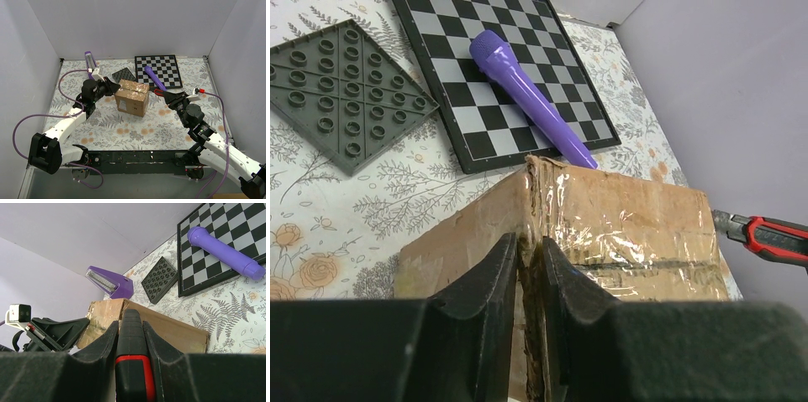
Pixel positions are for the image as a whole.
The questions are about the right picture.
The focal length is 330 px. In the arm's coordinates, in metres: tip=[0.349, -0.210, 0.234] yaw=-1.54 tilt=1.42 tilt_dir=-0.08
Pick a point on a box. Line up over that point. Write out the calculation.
Box: pixel (631, 226)
Going straight down, the gripper lands at: (529, 243)
Gap right in the picture: about 0.065 m
Gap up in the picture: about 0.023 m
Picture right, in the arm's axes = (cos(yaw), sin(yaw)) = (cos(-1.54), sin(-1.54)) = (0.031, -1.000)
Picture up, in the arm's axes = (-sin(yaw), cos(yaw)) = (1.000, 0.031)
Move = gap right * picture right + gap up * picture up = 0.065 * (0.031, -1.000) + 0.023 * (1.000, 0.031) = (0.025, -0.064) m
Goal = tip + move = (0.349, -0.210) + (0.025, -0.064) = (0.374, -0.274) m
Length of the move = sqrt(0.025^2 + (-0.064)^2) = 0.069 m
Lined up before the move (within 0.02 m)? 0.069 >= 0.02, so no
